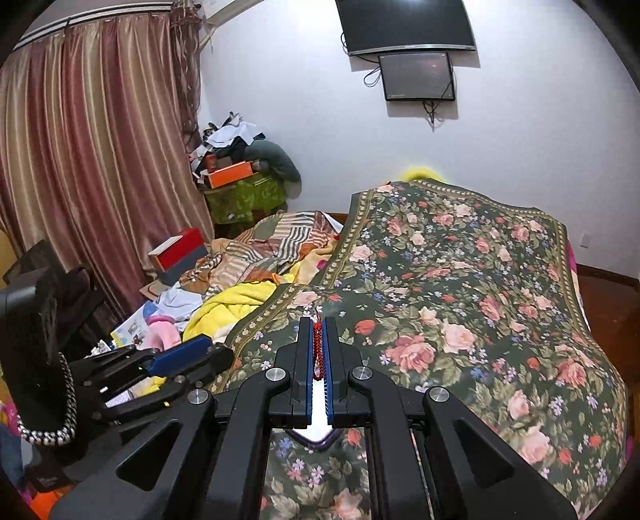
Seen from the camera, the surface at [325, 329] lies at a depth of 11 cm.
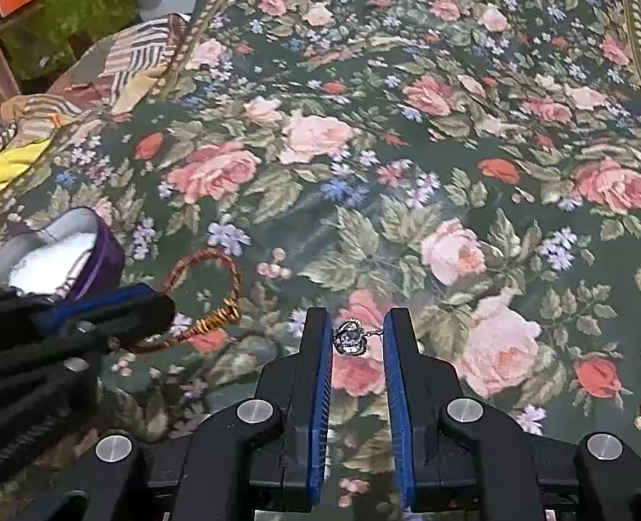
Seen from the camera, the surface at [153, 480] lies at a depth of 7 cm.
